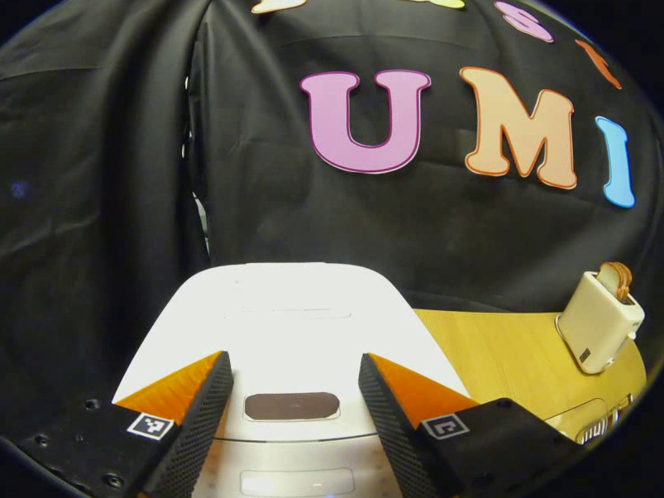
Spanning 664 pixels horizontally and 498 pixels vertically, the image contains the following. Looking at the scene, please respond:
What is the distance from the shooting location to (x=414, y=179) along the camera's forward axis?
529 millimetres

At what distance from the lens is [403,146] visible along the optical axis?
0.505 meters

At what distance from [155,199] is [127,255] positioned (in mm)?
153

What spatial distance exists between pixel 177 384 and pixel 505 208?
63.5 cm

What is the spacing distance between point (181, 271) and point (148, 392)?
58.2 centimetres

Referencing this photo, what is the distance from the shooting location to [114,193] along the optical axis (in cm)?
38.2

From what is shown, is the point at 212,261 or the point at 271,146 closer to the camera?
the point at 271,146

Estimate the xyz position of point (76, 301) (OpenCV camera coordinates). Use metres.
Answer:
(-0.466, 0.110, 0.307)

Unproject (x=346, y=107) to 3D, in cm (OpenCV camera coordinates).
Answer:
(4.1, -35.2, 50.4)

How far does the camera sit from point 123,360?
0.411m

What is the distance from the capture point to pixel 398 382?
0.372ft

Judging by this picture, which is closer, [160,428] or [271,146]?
[160,428]

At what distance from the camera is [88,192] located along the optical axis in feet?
1.029

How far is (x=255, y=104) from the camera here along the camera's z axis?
20.50 inches

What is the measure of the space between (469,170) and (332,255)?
1.271ft

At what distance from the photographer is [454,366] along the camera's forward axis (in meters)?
0.354

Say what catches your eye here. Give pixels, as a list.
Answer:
- white rice cooker [281,322]
- dark oval button [292,405]
